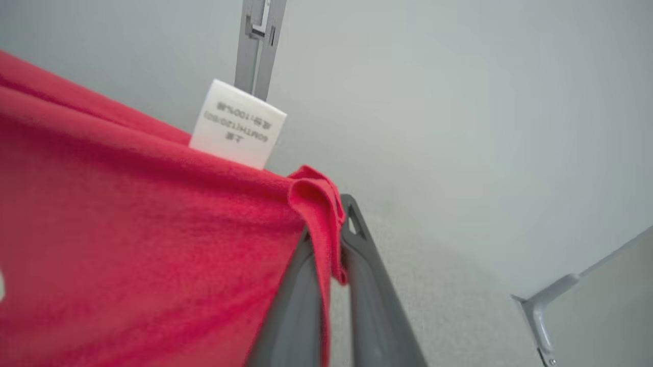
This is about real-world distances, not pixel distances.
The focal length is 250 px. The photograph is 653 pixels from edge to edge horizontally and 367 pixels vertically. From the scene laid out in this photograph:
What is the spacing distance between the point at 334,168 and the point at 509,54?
0.420 meters

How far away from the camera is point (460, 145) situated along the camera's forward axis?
0.559 metres

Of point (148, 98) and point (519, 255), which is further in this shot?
point (519, 255)

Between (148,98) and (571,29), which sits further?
(148,98)

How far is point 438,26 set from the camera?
0.446 m

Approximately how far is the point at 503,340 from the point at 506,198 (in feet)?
1.365

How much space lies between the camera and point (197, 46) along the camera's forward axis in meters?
0.526

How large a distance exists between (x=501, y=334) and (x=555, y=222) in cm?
49.1

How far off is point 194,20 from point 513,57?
622 millimetres

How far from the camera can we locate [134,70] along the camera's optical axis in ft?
1.890

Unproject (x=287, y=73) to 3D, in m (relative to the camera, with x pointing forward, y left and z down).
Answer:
(0.531, 0.082, -0.235)

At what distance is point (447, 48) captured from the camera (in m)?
0.462

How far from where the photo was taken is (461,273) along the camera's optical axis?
37.4 centimetres

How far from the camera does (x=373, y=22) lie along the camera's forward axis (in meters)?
0.457

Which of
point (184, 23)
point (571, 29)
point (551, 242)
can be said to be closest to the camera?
point (571, 29)

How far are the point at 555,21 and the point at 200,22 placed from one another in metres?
0.659

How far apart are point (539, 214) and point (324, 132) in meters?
0.576

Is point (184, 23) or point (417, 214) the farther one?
point (417, 214)

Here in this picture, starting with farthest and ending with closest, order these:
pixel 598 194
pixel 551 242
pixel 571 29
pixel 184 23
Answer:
pixel 551 242 > pixel 598 194 > pixel 184 23 > pixel 571 29

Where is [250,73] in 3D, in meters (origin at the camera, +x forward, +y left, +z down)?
(0.542, 0.165, -0.240)

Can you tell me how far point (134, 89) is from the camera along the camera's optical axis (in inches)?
23.76

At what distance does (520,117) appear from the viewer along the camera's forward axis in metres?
0.508

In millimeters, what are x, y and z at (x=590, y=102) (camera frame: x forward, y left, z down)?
(471, -516, -160)
